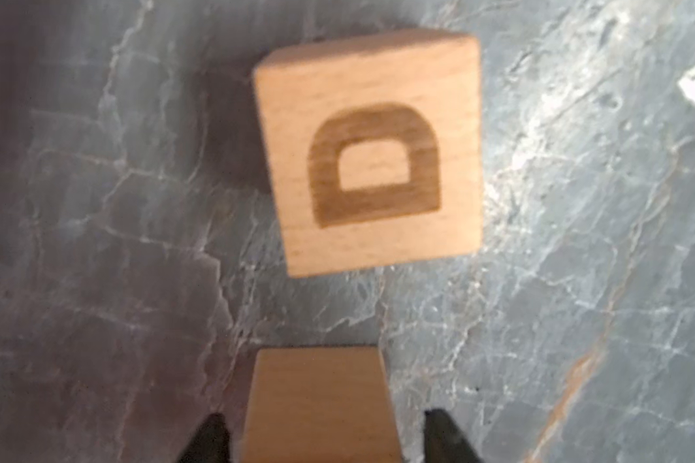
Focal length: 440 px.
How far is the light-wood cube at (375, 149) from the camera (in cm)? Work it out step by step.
Real size ~ 3.0 cm
Edge pixels: (268, 165), (479, 135)
Size in the image = sqrt((479 - 268)**2 + (165 - 135)**2) = 213 px
Depth = focal length * real size / size in the image = 440 * 3.0 / 213 = 6.2 cm
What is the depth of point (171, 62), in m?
0.086
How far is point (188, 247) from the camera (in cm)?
9.9
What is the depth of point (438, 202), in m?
0.064
